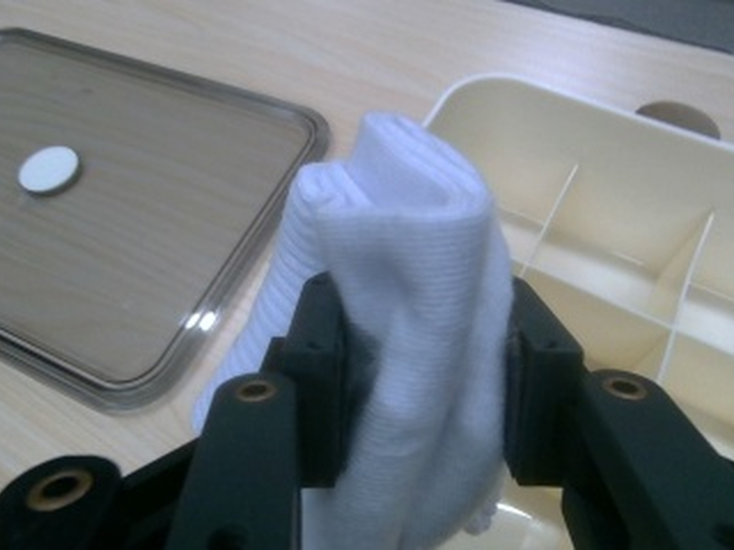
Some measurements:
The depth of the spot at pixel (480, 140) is 238 millimetres.
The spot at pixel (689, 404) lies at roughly 210 millimetres from the camera.
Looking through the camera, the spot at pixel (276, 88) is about 331 millimetres away.
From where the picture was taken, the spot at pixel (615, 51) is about 329 millimetres away.
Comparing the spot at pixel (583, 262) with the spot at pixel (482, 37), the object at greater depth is the spot at pixel (482, 37).
